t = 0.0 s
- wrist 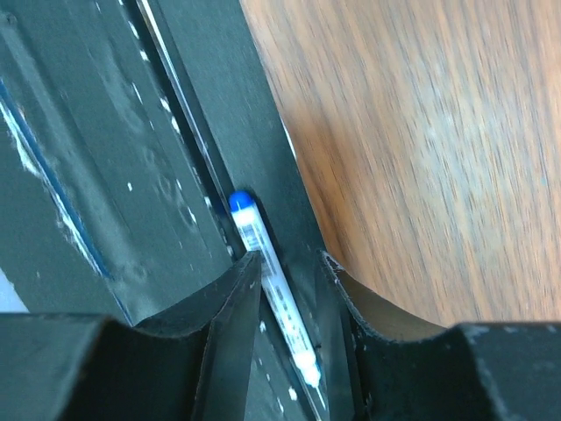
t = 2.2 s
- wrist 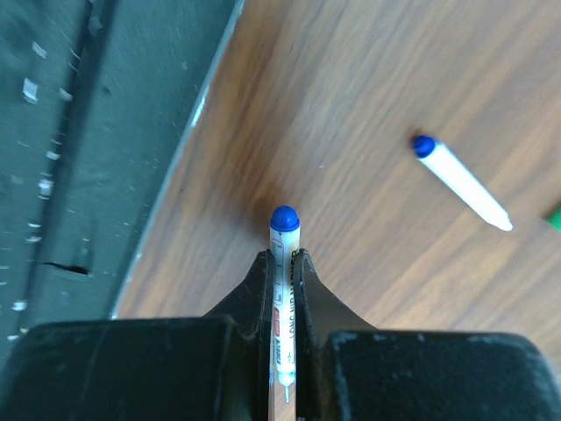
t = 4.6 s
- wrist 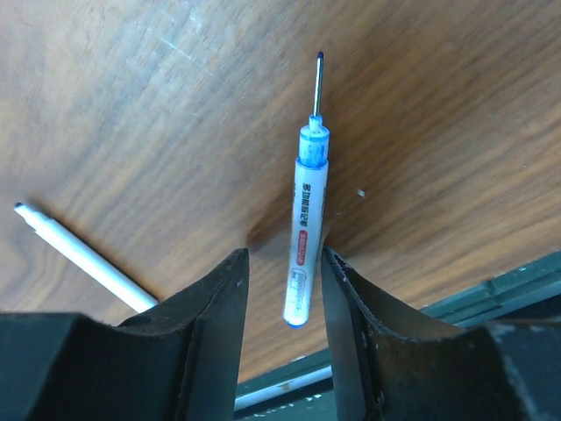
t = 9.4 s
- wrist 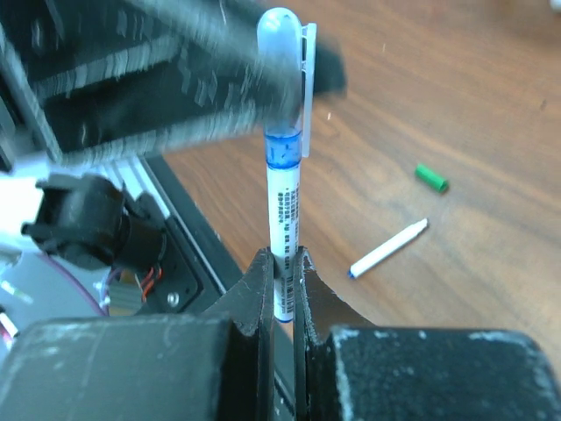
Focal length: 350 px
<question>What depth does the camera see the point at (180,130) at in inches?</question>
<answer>around 3.7 inches</answer>
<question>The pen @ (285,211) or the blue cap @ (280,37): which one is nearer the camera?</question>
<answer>the blue cap</answer>
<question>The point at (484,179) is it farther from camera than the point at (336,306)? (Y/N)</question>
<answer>Y</answer>
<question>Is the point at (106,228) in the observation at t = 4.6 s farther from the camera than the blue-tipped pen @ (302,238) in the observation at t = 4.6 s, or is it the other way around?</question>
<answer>the point at (106,228) in the observation at t = 4.6 s</answer>
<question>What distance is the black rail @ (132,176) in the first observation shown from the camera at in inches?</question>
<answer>around 5.4 inches</answer>
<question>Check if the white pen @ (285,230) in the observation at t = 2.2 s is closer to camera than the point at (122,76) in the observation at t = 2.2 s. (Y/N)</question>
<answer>N</answer>
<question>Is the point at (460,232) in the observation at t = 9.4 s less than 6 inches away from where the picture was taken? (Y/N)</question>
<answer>N</answer>
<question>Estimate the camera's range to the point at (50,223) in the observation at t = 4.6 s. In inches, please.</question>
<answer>around 6.2 inches</answer>
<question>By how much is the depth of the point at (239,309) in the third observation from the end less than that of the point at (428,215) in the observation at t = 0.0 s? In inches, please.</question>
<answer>1.7 inches</answer>
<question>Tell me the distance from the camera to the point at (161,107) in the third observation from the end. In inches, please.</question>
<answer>around 4.6 inches</answer>
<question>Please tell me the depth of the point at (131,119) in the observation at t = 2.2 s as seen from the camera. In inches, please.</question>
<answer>around 4.6 inches</answer>
